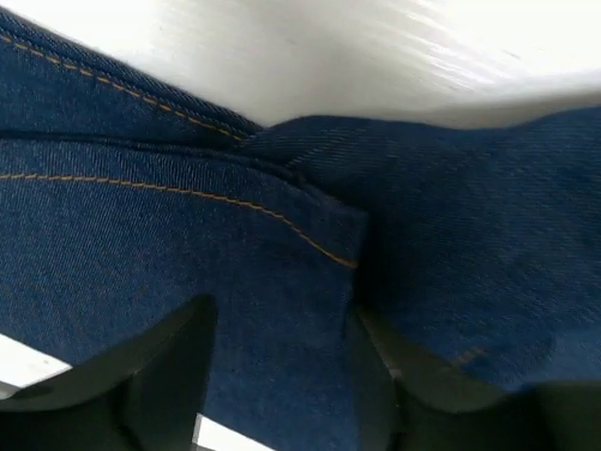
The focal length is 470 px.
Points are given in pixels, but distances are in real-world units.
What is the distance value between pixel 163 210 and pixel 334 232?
5.6 cm

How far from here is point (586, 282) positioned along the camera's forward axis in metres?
0.133

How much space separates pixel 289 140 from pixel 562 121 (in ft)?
0.226

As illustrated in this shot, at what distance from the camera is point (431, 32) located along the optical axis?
11.3 cm

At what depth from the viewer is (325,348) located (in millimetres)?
176

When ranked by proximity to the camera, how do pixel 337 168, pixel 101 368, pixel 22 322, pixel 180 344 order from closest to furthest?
1. pixel 101 368
2. pixel 180 344
3. pixel 337 168
4. pixel 22 322

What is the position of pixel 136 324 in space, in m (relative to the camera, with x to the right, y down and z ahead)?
(-0.069, 0.042, 0.195)

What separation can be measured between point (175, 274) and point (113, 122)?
0.187ft

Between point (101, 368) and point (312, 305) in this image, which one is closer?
point (101, 368)

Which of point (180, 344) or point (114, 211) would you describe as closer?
point (180, 344)

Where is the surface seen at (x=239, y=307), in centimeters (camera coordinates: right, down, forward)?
(-2.3, 3.0, 17.2)

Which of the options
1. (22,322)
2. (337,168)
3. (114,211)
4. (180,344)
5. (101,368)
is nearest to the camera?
(101,368)

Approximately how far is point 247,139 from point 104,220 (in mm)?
62

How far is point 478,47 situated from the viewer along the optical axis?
11.4 centimetres

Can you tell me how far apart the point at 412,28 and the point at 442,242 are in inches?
2.30

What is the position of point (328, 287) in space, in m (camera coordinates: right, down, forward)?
(0.009, 0.021, 0.156)

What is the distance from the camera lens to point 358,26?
0.377ft

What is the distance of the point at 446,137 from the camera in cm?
12.5

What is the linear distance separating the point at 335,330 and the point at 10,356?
20.6 cm

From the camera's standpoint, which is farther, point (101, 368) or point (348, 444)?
point (348, 444)

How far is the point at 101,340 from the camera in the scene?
0.688 feet

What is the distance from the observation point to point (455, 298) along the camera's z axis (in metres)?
0.147

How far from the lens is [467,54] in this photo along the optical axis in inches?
4.54
